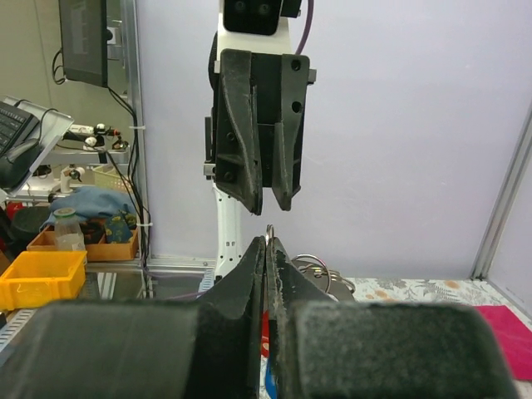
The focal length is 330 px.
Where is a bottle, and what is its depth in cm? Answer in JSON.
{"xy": [69, 237], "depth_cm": 79.2}
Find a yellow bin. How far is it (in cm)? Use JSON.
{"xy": [36, 287], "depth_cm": 67.6}
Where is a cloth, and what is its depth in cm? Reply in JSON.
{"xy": [91, 203], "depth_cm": 102.1}
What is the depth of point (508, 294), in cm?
90.6
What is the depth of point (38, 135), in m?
0.62
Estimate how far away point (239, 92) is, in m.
0.22
